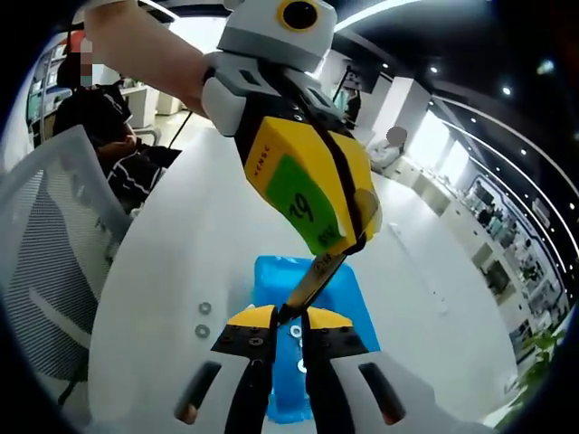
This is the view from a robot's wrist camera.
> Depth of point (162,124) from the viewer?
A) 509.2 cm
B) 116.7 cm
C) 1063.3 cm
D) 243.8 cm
D
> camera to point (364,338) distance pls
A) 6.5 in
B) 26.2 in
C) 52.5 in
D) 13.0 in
A
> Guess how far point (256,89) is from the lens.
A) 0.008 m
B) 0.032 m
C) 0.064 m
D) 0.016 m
C
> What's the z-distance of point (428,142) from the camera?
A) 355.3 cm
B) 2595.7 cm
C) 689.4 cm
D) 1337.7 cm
A
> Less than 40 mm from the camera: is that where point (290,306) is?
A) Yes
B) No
B
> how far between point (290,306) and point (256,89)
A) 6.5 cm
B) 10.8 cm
B
